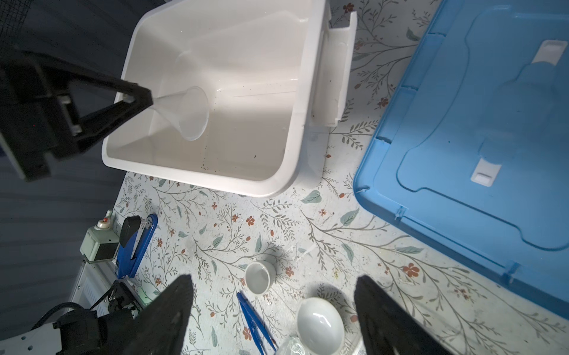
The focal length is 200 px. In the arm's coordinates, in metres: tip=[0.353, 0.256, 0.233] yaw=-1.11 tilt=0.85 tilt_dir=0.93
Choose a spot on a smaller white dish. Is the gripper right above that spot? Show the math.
Smaller white dish: pixel (319, 319)
Going straight down, the gripper lands at: (342, 248)
Offset right in the picture ≈ -0.038 m
Offset up in the picture ≈ -0.087 m
Picture right, in the arm's axes = (cos(yaw), sin(yaw)) = (cos(-1.11), sin(-1.11)) = (0.445, -0.896)
Picture up, in the arm's axes = (-sin(yaw), cos(yaw)) = (0.896, 0.445)
Move = offset right × picture right + offset up × picture up = -0.038 × (0.445, -0.896) + (-0.087) × (0.896, 0.445) = (-0.095, -0.005) m
Goal = tip + move = (0.353, 0.256) + (-0.095, -0.005) = (0.258, 0.251) m
Length of the move = √((-0.095)² + (-0.005)²) = 0.095 m
Lined up (within 0.02 m)? 0.095 ≥ 0.02, so no
